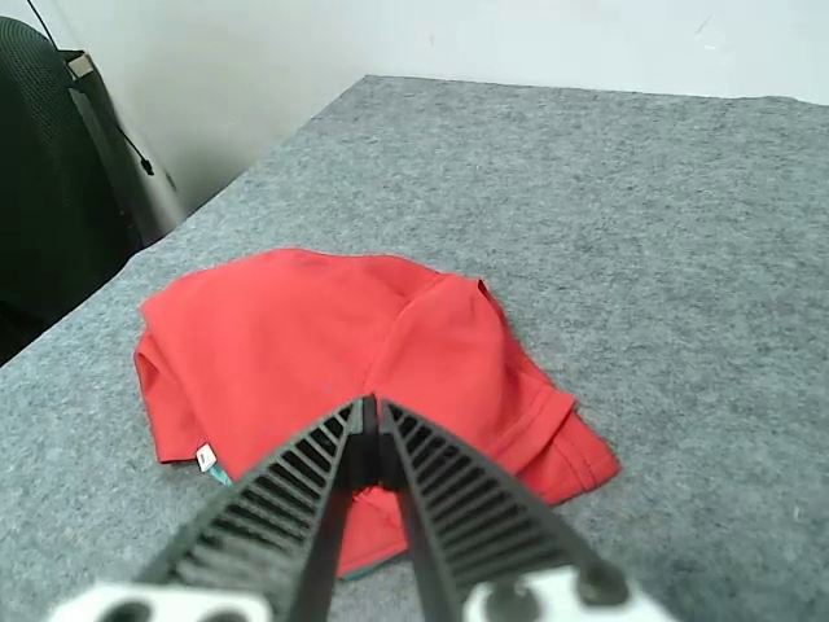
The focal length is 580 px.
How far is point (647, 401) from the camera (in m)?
0.274
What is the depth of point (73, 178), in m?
0.525
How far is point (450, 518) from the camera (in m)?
0.091
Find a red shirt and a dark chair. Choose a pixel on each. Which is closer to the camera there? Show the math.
Red shirt: at (325, 338), depth ≈ 28.1 cm
Dark chair: at (53, 195), depth ≈ 53.3 cm
Compare the depths: 28.1 < 53.3
Closer to the camera: red shirt
